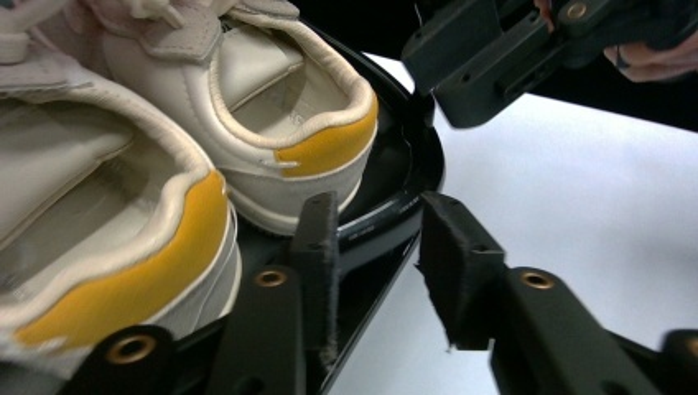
The depth of the shoe heels near 330,148 is 5 inches.
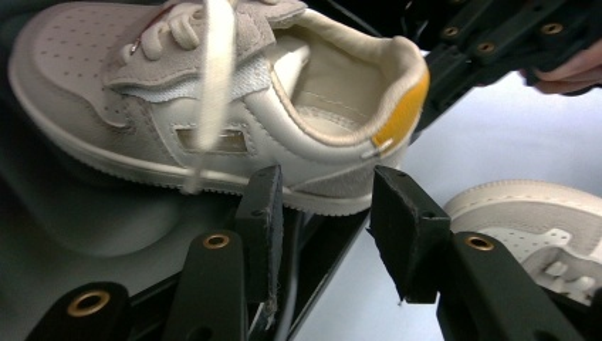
The depth of pixel 565,141 is 12 inches.
